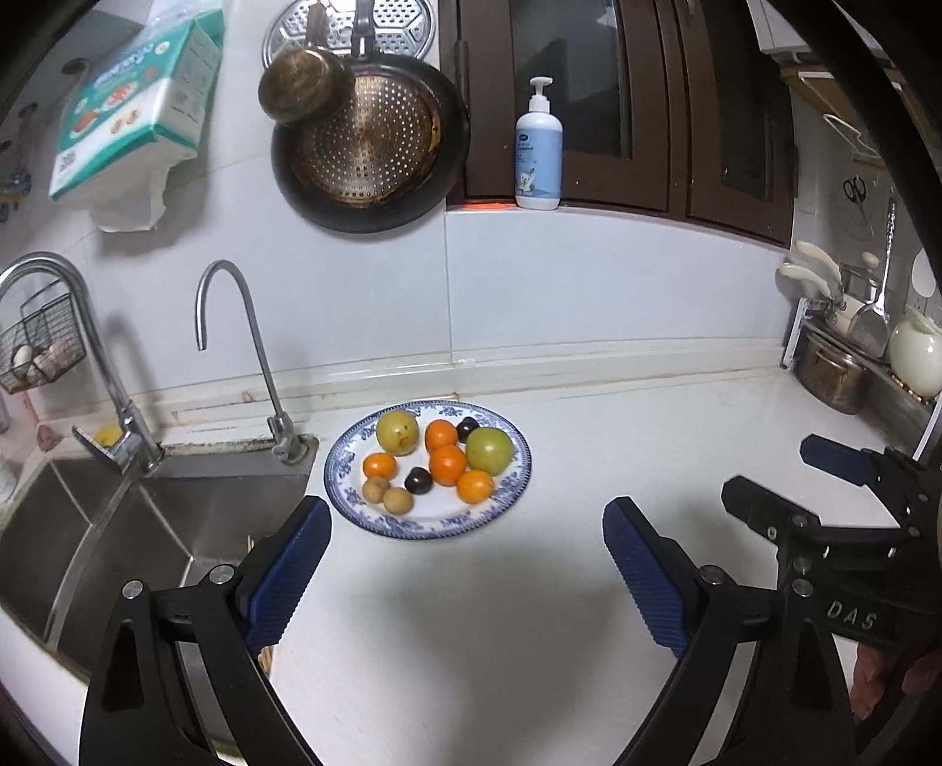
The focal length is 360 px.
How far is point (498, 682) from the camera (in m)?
0.191
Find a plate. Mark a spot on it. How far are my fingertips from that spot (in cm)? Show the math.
Where the fingertips would meet: at (466, 494), depth ≈ 13.1 cm
Plate: at (440, 514), depth ≈ 32.2 cm
Forward = object depth - fingertip depth = 32.2 - 13.1 = 19.1 cm
Right of the fingertips ≈ -2.4 cm
Down from the fingertips ≈ 7.1 cm
Total distance = √(forward² + right² + down²) = √(19.1² + (-2.4)² + 7.1²) = 20.5 cm
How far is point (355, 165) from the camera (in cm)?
30.8
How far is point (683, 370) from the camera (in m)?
0.537
